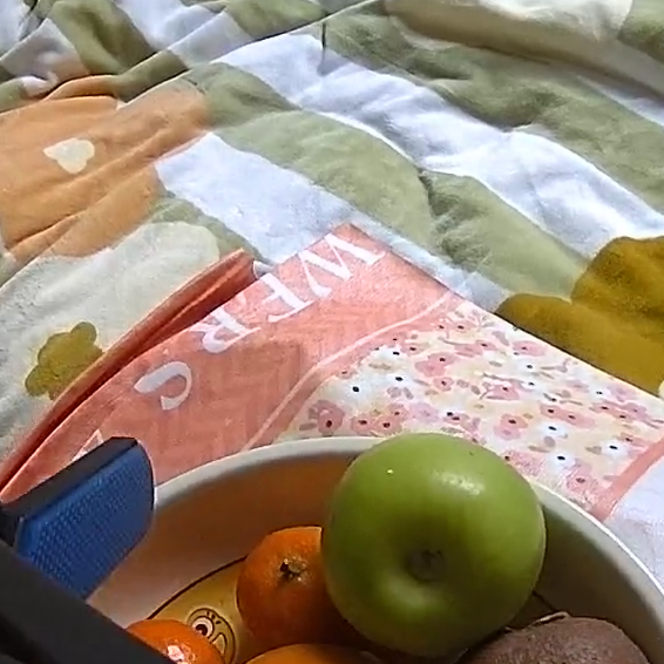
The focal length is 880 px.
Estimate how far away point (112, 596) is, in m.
0.233
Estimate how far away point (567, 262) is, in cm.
57.0
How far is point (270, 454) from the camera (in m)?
0.244
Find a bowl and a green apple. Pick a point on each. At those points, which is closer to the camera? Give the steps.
Bowl: pixel (212, 515), depth ≈ 24.4 cm
Green apple: pixel (434, 536), depth ≈ 18.3 cm
Comparison: 18.3 < 24.4
Answer: green apple
